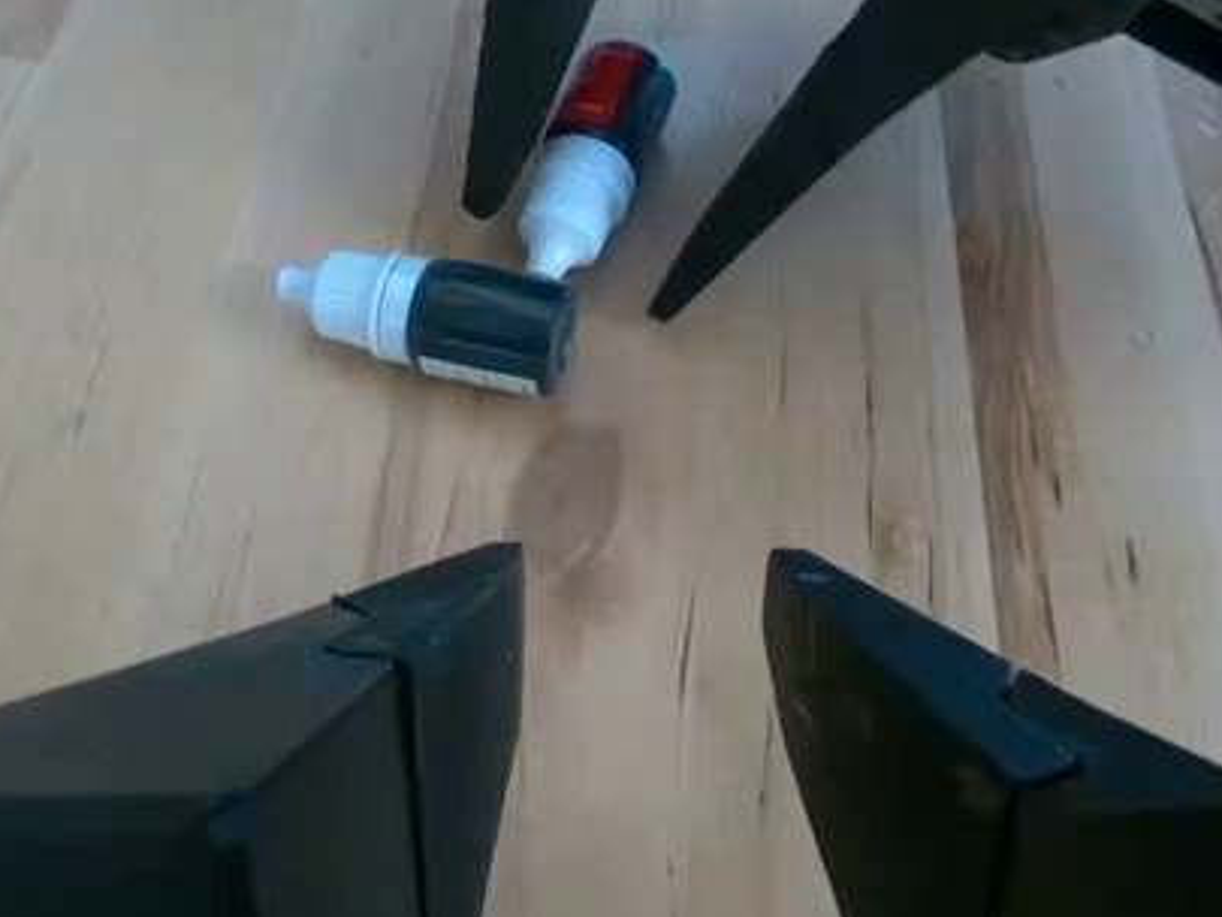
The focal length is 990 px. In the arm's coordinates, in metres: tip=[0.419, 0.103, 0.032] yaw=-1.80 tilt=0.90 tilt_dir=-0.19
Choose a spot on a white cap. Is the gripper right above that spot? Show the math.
White cap: pixel (583, 185)
Where the gripper would land: (655, 680)
Offset right in the image ≈ -0.009 m
Offset up in the image ≈ 0.078 m
Image right, in the arm's axes = (cos(yaw), sin(yaw)) = (cos(-1.80), sin(-1.80)) = (-0.227, -0.974)
Image up, in the arm's axes = (-sin(yaw), cos(yaw)) = (0.974, -0.227)
Move = offset right · image right + offset up · image up = -0.009 · (-0.227, -0.974) + 0.078 · (0.974, -0.227) = (0.078, -0.009) m
Goal = tip + move = (0.419, 0.103) + (0.078, -0.009) = (0.497, 0.094) m
Length of the move = √(0.078² + (-0.009)²) = 0.079 m
Lined up (within 0.02 m)? 0.079 ≥ 0.02, so no
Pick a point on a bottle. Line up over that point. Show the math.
Bottle: pixel (617, 110)
Where the gripper would land: (655, 680)
Offset right in the image ≈ -0.003 m
Offset up in the image ≈ 0.096 m
Image right, in the arm's axes = (cos(yaw), sin(yaw)) = (cos(-1.80), sin(-1.80)) = (-0.227, -0.974)
Image up, in the arm's axes = (-sin(yaw), cos(yaw)) = (0.974, -0.227)
Move = offset right · image right + offset up · image up = -0.003 · (-0.227, -0.974) + 0.096 · (0.974, -0.227) = (0.094, -0.019) m
Goal = tip + move = (0.419, 0.103) + (0.094, -0.019) = (0.513, 0.084) m
Length of the move = √(0.094² + (-0.019)²) = 0.096 m
Lined up to begin with (within 0.02 m)? 0.096 ≥ 0.02, so no
